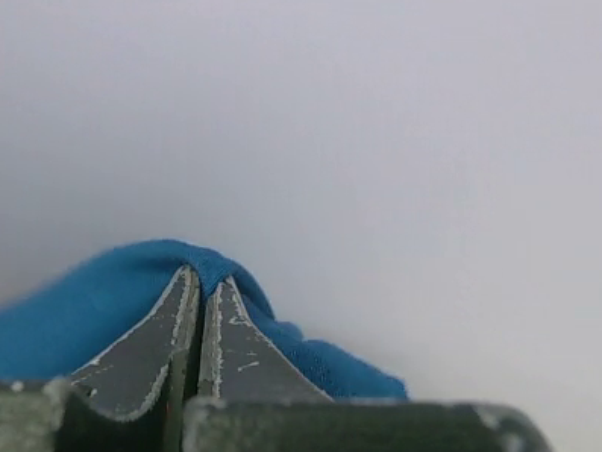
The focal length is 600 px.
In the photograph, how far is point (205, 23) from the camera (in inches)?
9.60

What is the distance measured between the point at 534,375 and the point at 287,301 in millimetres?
156

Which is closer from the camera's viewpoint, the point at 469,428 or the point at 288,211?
the point at 469,428

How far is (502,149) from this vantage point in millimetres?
270

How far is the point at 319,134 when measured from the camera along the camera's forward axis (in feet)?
0.904

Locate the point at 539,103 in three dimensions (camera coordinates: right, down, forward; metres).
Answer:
(0.097, -0.050, 0.254)

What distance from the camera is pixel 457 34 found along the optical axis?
0.237 m

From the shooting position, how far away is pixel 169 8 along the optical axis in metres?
0.240

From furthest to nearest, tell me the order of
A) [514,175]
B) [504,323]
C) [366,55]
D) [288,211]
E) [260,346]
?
[504,323], [288,211], [514,175], [366,55], [260,346]

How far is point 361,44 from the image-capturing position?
24.4cm

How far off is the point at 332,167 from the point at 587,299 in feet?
0.506

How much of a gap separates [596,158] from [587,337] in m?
0.124

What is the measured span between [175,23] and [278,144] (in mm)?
73

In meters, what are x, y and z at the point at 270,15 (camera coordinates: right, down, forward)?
(-0.012, -0.085, 0.239)

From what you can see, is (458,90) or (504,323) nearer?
(458,90)

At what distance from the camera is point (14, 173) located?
0.316m

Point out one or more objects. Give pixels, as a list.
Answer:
- soft teal-blue cotton t-shirt (8, 331)

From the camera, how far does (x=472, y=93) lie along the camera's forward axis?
9.98 inches
